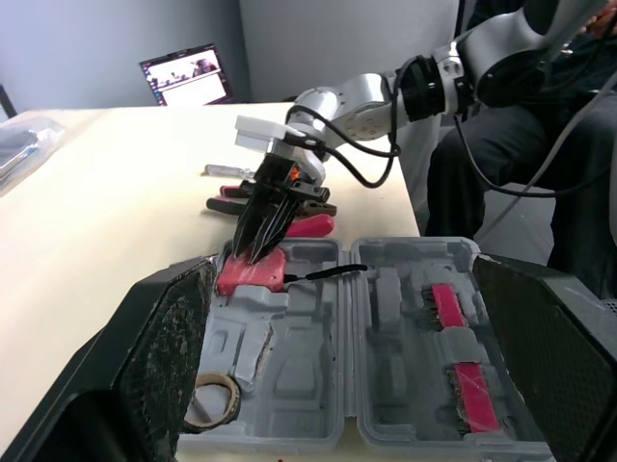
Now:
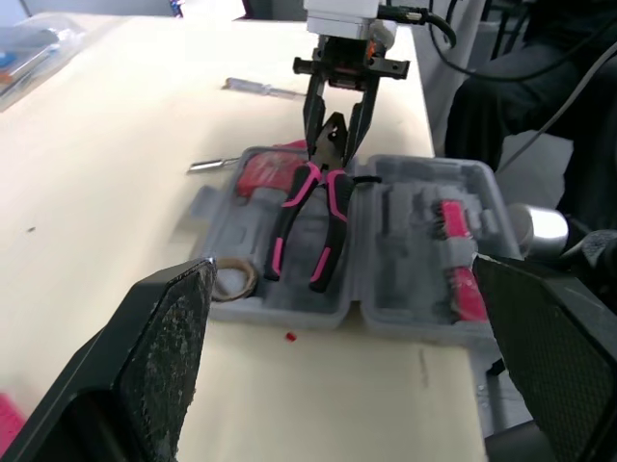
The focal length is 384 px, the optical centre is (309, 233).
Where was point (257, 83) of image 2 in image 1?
[236, 168]
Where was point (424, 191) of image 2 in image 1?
[412, 274]
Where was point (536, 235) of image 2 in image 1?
hidden
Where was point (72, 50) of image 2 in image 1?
[52, 147]
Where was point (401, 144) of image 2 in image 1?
[384, 224]
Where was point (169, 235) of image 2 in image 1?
hidden
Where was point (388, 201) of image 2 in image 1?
[375, 290]
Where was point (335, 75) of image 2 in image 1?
moved
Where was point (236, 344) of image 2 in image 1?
out of view
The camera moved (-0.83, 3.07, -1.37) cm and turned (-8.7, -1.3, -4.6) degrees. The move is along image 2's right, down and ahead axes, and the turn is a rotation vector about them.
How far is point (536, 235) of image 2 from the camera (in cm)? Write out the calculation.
Match in image 1: hidden, so can't triangulate
Depth by eye ≈ 39.0 cm
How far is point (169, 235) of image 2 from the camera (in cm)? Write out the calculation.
Match in image 1: hidden, so can't triangulate
Depth by eye ≈ 32.5 cm
